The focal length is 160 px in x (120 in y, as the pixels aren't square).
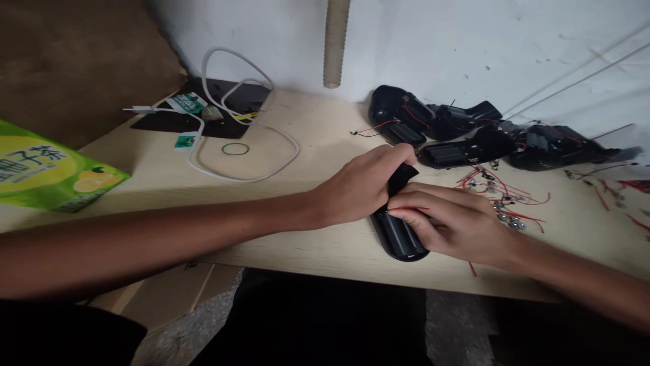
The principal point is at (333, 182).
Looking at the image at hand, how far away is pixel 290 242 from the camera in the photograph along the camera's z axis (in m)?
0.164

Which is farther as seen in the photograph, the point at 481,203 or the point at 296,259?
the point at 296,259

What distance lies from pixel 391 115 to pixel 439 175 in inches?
6.62

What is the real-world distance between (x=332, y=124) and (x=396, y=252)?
0.276 meters

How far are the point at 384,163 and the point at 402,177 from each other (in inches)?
2.19

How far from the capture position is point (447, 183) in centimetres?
24.4

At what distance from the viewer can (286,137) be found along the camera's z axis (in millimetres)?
254

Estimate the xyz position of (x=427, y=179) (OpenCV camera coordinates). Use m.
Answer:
(0.143, -0.006, 0.243)

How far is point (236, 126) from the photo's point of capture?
0.253 meters

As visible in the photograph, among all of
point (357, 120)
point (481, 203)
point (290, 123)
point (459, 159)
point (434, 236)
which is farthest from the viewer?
point (357, 120)

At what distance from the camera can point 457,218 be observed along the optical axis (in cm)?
11.3

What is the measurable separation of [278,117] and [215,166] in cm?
15.5

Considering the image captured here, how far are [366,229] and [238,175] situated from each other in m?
0.179

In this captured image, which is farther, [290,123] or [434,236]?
[290,123]

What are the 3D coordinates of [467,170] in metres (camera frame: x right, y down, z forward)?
(0.221, -0.027, 0.265)

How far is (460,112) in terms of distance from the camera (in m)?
0.306

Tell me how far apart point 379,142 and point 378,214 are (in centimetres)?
17.7

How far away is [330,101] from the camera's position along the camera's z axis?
33.1 cm

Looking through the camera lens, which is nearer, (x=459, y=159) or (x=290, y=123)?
(x=459, y=159)

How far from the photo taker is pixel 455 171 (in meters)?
0.260

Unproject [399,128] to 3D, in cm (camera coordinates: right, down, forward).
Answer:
(10.7, -11.8, 26.2)

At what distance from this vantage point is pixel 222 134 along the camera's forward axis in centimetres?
24.1

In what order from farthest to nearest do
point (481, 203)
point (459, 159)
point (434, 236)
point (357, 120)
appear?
point (357, 120)
point (459, 159)
point (434, 236)
point (481, 203)
